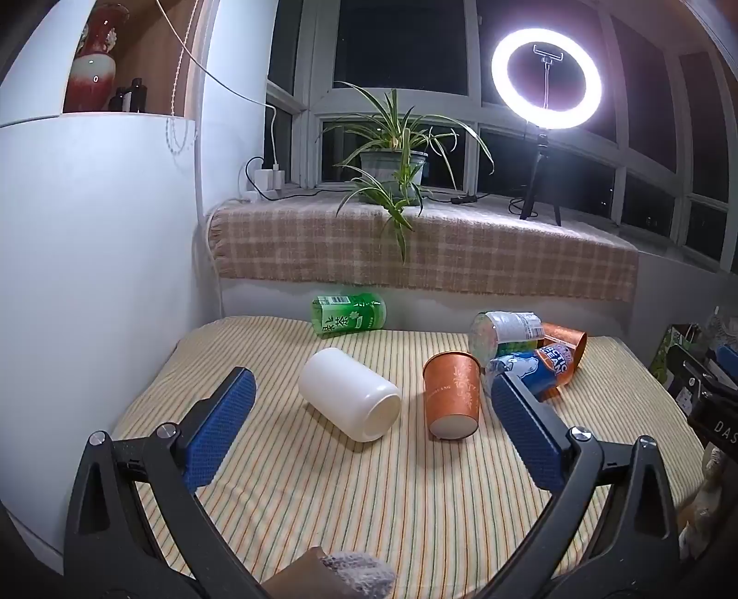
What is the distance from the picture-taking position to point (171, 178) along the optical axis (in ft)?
1.245

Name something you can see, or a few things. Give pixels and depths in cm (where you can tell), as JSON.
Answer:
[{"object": "striped tablecloth", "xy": [369, 498], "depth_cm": 20.9}, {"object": "white cup", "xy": [349, 400], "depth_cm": 25.4}, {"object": "orange paper cup", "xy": [453, 397], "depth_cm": 26.7}, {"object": "green tea bottle", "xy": [349, 316], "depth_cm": 45.8}, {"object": "potted plant", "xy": [392, 171]}]

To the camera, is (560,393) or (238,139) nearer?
(560,393)

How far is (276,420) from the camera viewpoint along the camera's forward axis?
0.948ft

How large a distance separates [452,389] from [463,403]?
0.066 ft

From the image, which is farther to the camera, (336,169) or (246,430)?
(336,169)

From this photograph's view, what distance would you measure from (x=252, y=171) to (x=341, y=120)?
25.19 inches

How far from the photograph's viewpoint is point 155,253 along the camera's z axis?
0.369m

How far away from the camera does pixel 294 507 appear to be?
195 mm

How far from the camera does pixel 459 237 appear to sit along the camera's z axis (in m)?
0.460

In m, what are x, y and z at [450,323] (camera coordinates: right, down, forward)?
(0.154, 0.060, 0.528)

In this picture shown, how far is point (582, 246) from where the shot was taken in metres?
0.440

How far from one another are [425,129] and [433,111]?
0.092 m

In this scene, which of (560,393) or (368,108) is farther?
(368,108)

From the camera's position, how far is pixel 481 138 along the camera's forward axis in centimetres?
105.1

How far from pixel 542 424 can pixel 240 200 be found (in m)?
0.671

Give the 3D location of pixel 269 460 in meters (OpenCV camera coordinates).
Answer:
(-0.102, 0.170, 0.237)

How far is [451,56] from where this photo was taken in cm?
88.4
